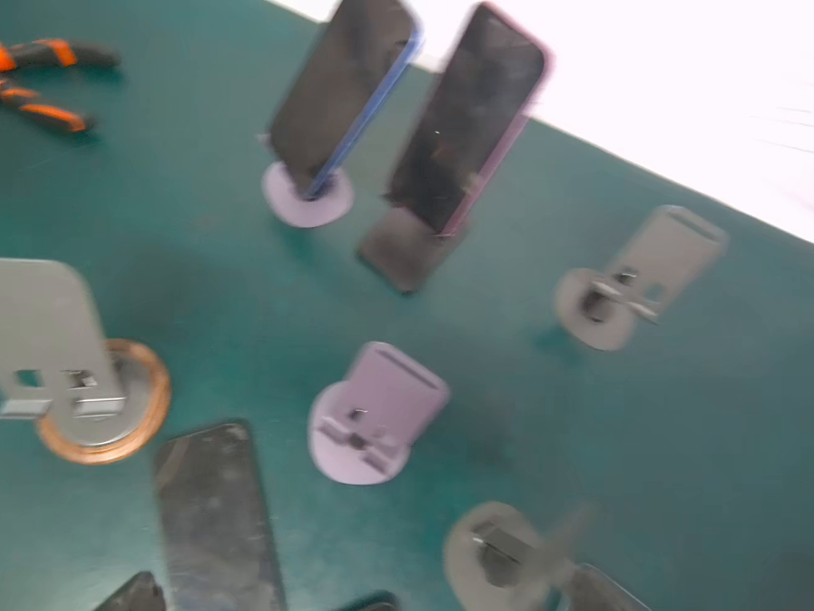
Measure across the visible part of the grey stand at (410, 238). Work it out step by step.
Physical size ≈ 7.2 cm
Endpoints: (384, 216), (439, 264)
Size in the image = sqrt((439 - 384)^2 + (264 - 216)^2) = 73 px
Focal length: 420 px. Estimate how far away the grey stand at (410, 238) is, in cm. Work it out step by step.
Distance = focal length * physical size / size in the image = 420 * 7.2 / 73 = 41.4 cm
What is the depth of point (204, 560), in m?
0.307
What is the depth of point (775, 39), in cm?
39.5
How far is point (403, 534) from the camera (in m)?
0.335
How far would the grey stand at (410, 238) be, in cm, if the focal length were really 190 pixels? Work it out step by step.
Distance = focal length * physical size / size in the image = 190 * 7.2 / 73 = 18.7 cm
